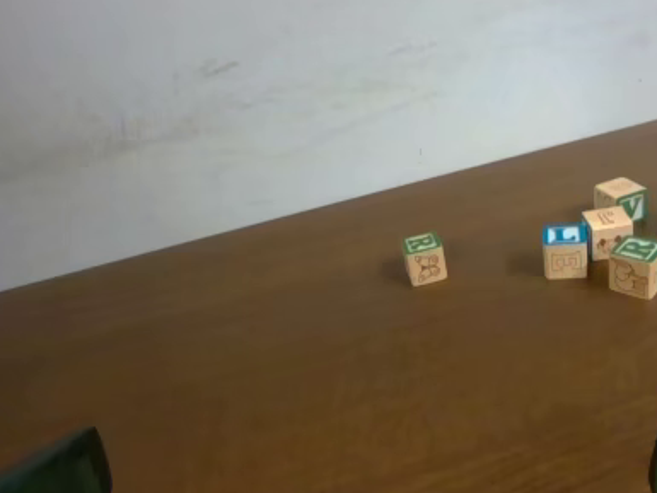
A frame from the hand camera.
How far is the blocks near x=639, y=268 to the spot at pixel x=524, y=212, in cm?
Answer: 16.2
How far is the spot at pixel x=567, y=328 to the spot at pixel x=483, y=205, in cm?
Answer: 20.9
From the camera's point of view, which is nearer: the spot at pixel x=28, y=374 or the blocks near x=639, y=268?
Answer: blocks near x=639, y=268
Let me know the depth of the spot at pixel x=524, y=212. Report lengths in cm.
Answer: 50.8
